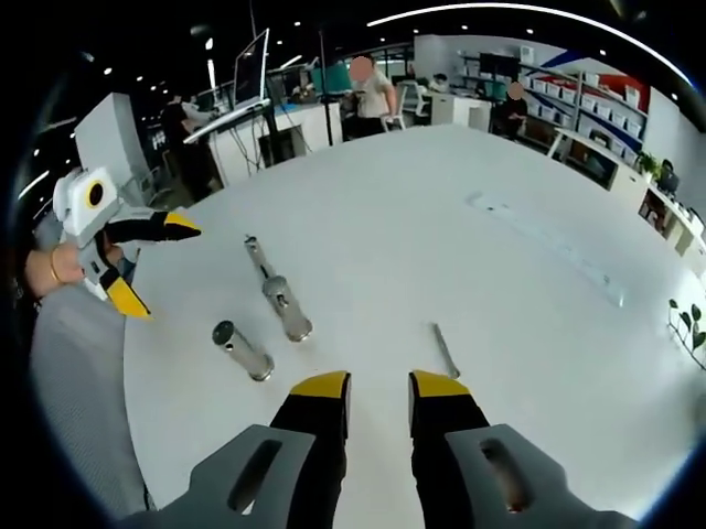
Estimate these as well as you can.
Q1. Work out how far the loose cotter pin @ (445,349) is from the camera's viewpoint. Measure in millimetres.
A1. 177

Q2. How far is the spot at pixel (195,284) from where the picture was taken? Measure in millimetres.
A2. 249

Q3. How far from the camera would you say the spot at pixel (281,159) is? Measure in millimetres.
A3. 791

